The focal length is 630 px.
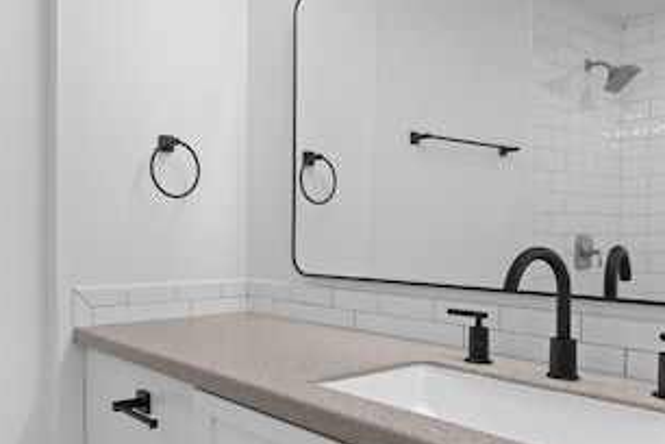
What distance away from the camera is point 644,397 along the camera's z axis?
3.72 ft

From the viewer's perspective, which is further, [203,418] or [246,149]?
[246,149]

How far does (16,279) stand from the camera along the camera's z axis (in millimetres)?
1533

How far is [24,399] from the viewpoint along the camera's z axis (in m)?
1.54

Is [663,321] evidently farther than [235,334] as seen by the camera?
No

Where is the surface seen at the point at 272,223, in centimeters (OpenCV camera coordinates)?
(-20, 0, 197)

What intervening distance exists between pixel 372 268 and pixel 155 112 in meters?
0.76

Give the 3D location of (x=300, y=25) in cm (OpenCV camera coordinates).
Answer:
(-11, -58, 189)

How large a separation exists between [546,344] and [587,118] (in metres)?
0.46

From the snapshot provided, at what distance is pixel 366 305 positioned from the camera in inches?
68.4

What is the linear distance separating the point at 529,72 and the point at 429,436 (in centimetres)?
89

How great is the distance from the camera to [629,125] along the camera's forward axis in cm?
129

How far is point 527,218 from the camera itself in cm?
144

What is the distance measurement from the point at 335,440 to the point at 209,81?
4.33 ft

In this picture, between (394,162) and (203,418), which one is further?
(394,162)

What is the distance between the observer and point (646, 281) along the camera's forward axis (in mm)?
1277

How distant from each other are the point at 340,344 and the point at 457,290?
302 millimetres

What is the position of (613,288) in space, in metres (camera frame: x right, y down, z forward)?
(0.51, 0.13, 1.31)

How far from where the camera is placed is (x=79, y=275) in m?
1.60

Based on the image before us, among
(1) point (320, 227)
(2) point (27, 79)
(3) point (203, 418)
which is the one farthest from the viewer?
(1) point (320, 227)

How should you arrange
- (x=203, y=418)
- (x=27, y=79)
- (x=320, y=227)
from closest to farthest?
(x=203, y=418) → (x=27, y=79) → (x=320, y=227)

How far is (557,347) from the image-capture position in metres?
1.25

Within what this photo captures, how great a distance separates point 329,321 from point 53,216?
813 mm
